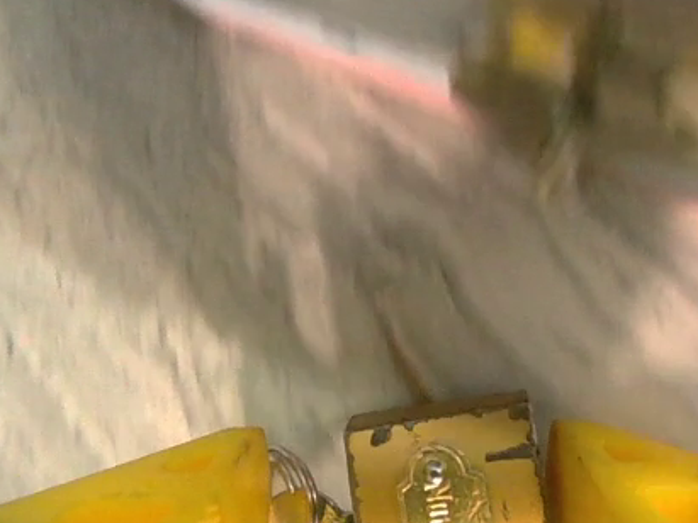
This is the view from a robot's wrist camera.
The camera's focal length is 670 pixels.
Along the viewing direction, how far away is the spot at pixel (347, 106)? 10.1cm
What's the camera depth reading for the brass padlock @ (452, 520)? 9.0cm
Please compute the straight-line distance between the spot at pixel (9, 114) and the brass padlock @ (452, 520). 9.3cm
